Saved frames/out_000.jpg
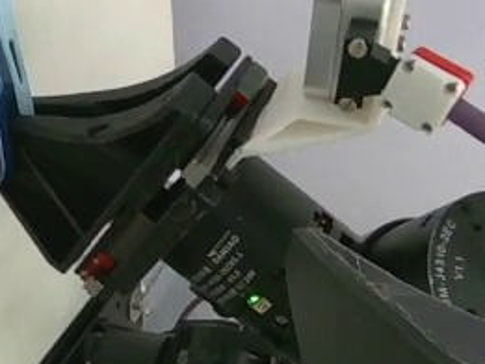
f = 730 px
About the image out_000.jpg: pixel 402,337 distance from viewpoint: 9 centimetres
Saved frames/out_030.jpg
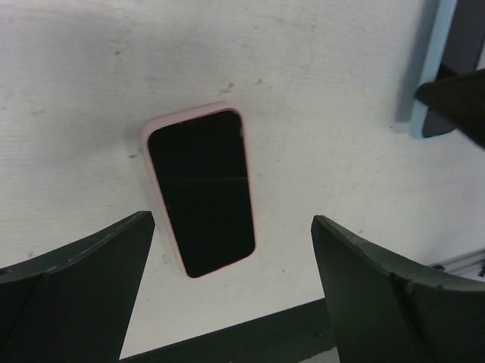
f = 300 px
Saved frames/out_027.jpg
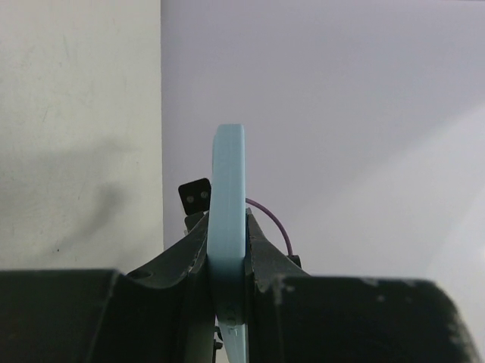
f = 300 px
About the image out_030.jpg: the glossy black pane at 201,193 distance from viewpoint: 23 centimetres
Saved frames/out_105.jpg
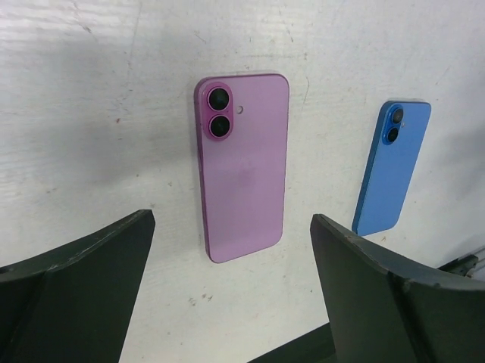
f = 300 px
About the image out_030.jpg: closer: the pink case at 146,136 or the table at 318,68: The pink case
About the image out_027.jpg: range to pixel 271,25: 74 centimetres
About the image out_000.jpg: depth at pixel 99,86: 53 centimetres
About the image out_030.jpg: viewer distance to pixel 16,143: 17 centimetres
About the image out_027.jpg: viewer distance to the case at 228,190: 10 centimetres
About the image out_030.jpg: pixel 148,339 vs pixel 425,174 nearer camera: Pixel 148,339
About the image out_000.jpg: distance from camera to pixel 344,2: 22 centimetres
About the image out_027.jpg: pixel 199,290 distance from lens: 8 centimetres
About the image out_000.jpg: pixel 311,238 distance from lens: 14 centimetres
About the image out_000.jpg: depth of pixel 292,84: 26 centimetres
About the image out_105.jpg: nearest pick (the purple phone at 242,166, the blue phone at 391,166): The purple phone
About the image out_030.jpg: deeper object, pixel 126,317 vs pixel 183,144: Pixel 183,144
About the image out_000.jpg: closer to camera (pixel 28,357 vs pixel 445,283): Pixel 445,283
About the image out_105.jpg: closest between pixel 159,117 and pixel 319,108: Pixel 159,117
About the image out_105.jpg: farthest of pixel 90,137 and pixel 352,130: Pixel 352,130
